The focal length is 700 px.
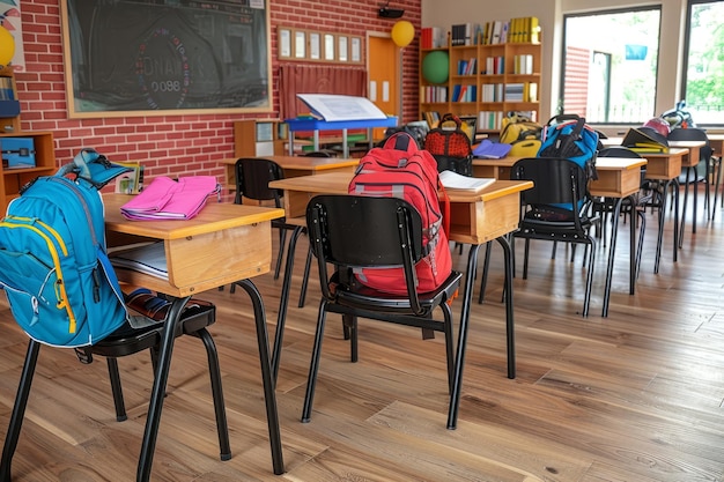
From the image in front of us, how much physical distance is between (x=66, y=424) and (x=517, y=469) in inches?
61.7

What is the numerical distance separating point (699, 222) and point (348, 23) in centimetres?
463

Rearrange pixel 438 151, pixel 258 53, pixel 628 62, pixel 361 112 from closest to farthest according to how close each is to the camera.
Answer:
pixel 438 151 < pixel 361 112 < pixel 258 53 < pixel 628 62

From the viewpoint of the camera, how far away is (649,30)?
344 inches

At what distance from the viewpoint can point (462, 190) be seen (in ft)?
8.43

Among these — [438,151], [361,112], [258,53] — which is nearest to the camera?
[438,151]

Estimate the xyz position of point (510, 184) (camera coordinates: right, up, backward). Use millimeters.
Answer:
(588, 224, -2789)

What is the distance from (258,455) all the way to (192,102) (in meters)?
5.07

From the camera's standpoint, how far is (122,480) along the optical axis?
2131 mm

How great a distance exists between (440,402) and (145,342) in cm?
119

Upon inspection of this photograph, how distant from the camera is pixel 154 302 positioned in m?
2.13

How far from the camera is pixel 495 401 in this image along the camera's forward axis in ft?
8.66

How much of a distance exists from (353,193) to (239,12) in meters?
5.40

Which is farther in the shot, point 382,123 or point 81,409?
point 382,123

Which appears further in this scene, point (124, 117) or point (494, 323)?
point (124, 117)

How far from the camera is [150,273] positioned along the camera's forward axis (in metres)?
1.92

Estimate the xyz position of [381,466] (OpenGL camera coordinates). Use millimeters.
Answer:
(59, -697, -2178)

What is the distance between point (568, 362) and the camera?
3.04m

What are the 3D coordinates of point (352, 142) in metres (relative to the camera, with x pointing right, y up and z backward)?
(-0.11, 1.08, -7.75)

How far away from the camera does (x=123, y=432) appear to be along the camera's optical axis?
2.44 meters

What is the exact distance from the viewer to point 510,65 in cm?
900

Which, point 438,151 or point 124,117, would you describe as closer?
point 438,151

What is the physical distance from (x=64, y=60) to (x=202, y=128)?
59.0 inches
